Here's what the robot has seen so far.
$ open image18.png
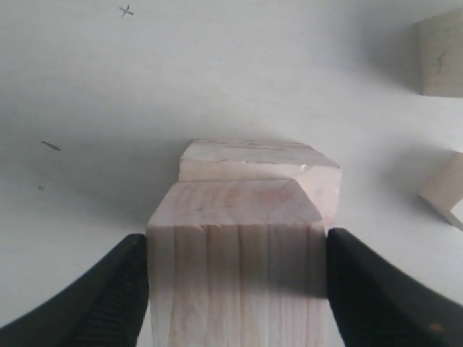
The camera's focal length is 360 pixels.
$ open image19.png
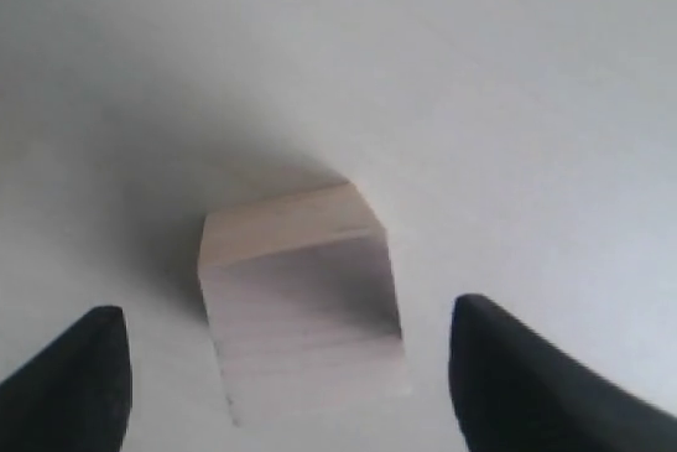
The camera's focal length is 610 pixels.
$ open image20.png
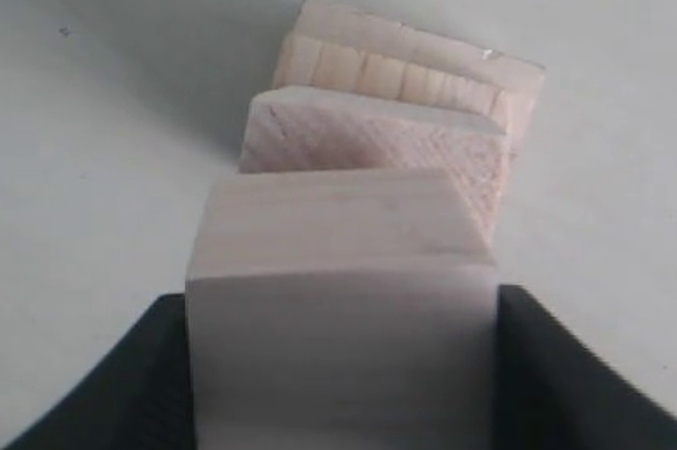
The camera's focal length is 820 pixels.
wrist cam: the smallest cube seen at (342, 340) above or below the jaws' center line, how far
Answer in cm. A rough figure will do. up by 1
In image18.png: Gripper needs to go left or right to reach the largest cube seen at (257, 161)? right
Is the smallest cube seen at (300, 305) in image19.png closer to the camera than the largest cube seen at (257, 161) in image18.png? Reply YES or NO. YES.
